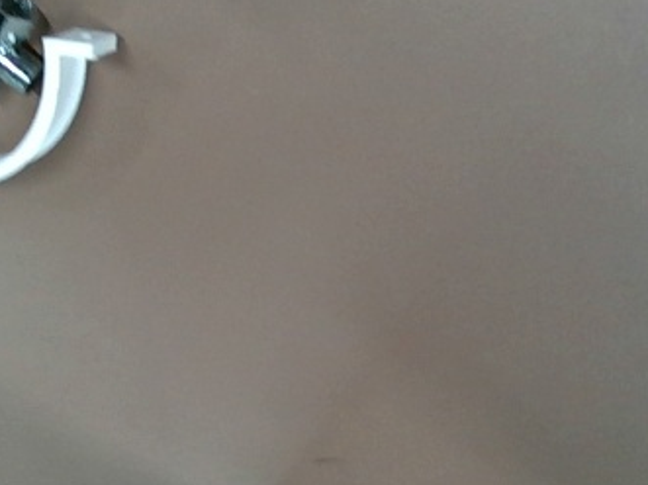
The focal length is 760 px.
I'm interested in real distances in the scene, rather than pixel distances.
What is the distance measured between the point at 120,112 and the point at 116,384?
0.182 m

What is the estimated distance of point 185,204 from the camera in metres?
0.398

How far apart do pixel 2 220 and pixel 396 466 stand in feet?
0.893

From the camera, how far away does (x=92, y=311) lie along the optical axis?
448 millimetres

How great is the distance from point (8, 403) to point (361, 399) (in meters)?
0.249

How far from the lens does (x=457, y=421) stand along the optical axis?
42.2cm

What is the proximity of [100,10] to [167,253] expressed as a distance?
0.433ft

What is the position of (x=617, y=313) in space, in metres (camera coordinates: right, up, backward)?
(0.139, -0.034, -0.369)

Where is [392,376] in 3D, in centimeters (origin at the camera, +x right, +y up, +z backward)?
(3.7, -7.4, -41.8)

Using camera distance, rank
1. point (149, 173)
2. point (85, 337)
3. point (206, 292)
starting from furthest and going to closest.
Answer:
point (85, 337), point (206, 292), point (149, 173)

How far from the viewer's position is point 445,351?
402mm

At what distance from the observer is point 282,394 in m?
0.442

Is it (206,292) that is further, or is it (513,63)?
(206,292)

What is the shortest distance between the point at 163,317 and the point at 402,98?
19.2cm

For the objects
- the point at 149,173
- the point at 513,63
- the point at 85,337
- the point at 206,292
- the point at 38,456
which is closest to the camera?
the point at 513,63

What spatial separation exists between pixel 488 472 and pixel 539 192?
174 mm

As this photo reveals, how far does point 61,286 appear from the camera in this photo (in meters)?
0.445

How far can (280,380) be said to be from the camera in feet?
1.436

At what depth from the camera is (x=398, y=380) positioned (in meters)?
0.419

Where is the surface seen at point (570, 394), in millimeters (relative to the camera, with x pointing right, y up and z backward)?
(126, -78, -396)

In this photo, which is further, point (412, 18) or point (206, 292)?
point (206, 292)

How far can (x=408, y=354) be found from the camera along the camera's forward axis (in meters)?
0.408

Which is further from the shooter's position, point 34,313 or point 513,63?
point 34,313
